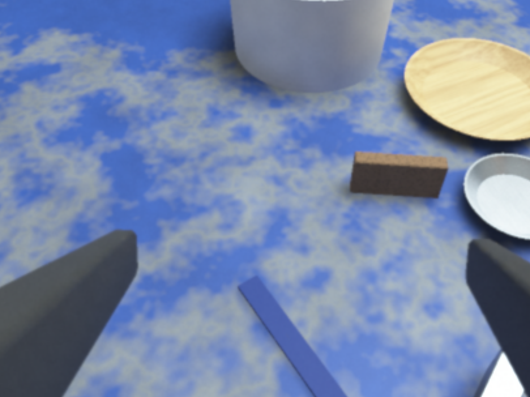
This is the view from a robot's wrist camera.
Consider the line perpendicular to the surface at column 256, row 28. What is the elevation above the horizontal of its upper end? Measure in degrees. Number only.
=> 2
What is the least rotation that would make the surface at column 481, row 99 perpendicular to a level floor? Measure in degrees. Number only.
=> 90
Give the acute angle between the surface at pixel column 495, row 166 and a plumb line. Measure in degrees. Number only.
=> 45
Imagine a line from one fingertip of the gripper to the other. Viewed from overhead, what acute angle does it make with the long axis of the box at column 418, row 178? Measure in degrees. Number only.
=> 2
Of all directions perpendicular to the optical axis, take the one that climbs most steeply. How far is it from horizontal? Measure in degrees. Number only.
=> 39
